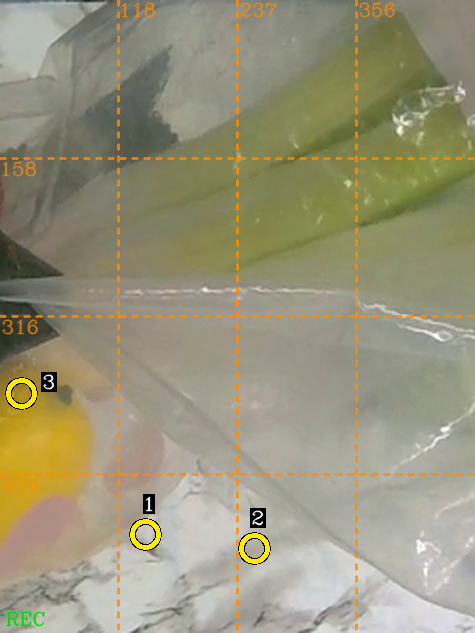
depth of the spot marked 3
15.5 centimetres
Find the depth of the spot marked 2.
34.3 centimetres
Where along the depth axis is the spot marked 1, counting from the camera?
32.0 centimetres
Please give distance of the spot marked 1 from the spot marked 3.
18.3 centimetres
